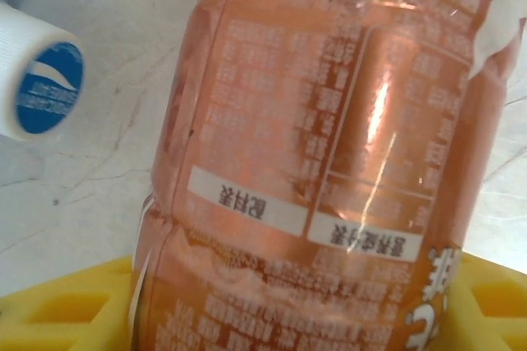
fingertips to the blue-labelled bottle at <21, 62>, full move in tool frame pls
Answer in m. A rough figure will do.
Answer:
0.06 metres to the left, 0.05 metres up, 0.01 metres forward.
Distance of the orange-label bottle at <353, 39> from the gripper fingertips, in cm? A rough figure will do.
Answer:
Approximately 6 centimetres.
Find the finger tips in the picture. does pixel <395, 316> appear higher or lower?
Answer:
Lower.
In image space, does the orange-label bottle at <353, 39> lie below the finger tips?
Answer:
No.
